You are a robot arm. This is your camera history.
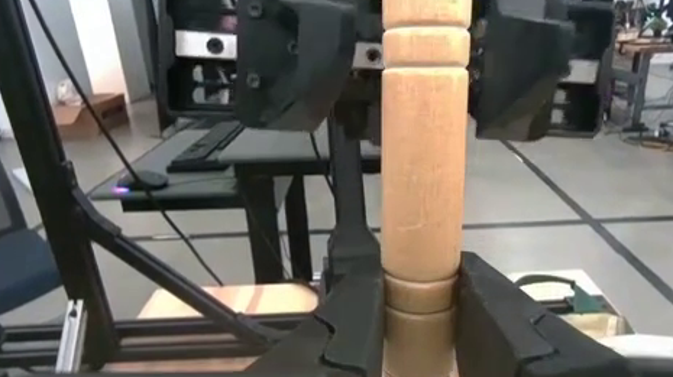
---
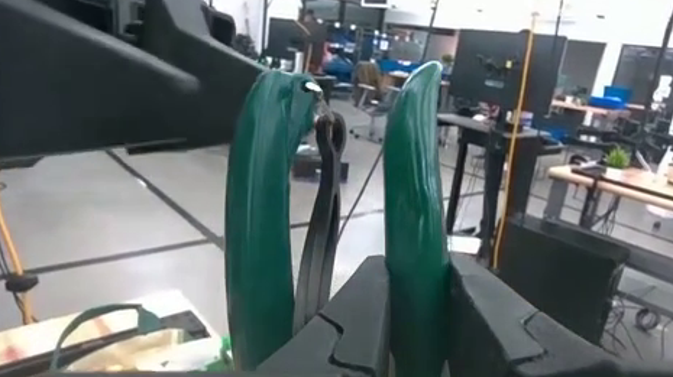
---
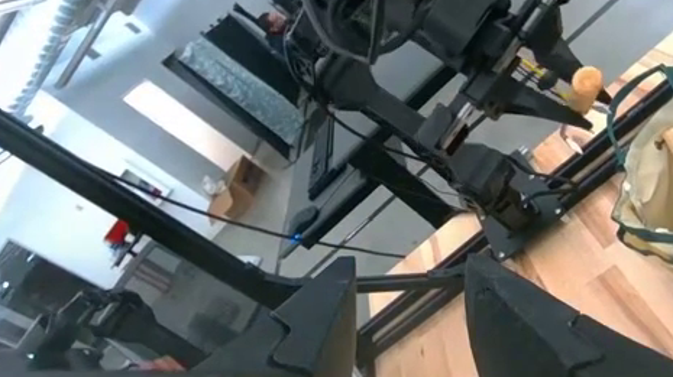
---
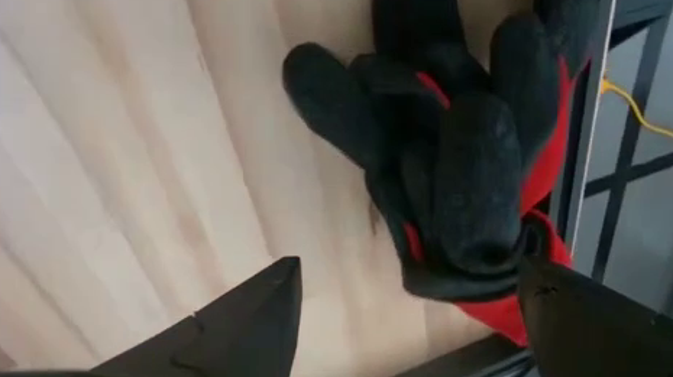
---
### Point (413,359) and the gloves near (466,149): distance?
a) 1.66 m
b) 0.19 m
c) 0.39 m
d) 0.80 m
b)

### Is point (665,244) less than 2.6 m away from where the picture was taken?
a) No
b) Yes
b)

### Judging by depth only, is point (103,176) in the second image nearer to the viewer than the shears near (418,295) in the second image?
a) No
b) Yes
a)

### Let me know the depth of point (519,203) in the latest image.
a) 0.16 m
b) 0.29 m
a)

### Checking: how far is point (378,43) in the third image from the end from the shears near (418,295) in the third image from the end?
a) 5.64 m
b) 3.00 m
a)

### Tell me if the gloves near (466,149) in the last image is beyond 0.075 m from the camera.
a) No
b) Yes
b)

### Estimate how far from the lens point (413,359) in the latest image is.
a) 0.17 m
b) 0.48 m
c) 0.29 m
c)

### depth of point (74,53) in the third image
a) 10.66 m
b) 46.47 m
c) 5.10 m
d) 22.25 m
c)

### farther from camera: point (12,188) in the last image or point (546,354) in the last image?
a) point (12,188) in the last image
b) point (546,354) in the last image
a)

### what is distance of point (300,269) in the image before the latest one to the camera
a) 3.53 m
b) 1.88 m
a)

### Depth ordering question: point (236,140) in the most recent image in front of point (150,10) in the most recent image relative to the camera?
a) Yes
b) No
b)

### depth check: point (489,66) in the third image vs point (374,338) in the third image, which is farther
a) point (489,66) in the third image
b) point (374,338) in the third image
b)

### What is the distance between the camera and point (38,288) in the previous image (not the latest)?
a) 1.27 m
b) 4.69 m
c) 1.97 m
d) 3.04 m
b)

